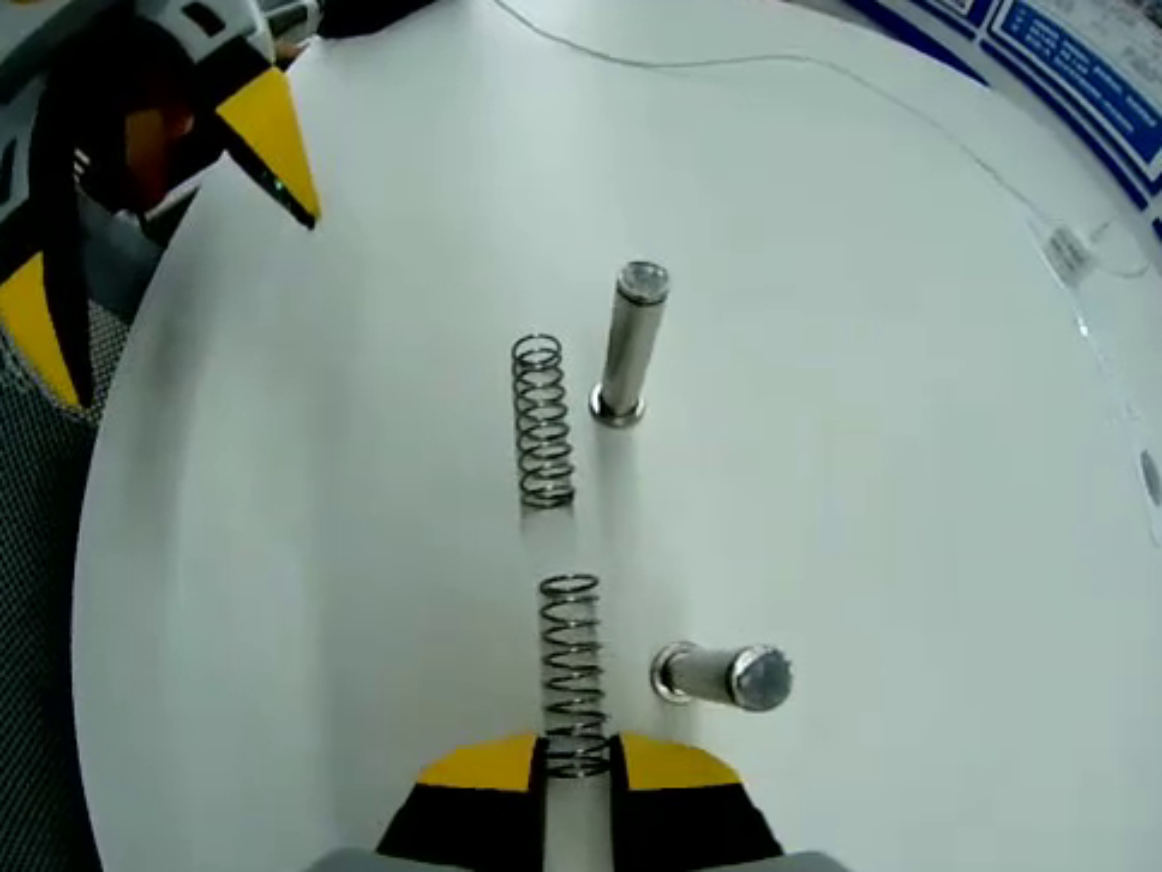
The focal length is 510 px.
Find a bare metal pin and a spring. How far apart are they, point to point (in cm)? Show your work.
Bare metal pin: pixel (615, 402), depth ≈ 14.4 cm
Spring: pixel (567, 599), depth ≈ 13.6 cm
Gap across the image ≈ 5.7 cm
Depth gap = 14.4 - 13.6 = 0.8 cm
Distance = sqrt(gap across the image^2 + depth gap^2) = sqrt(5.7^2 + 0.8^2) = 5.8 cm
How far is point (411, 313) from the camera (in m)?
0.164
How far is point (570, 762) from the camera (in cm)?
12.1
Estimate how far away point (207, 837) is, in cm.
10.3
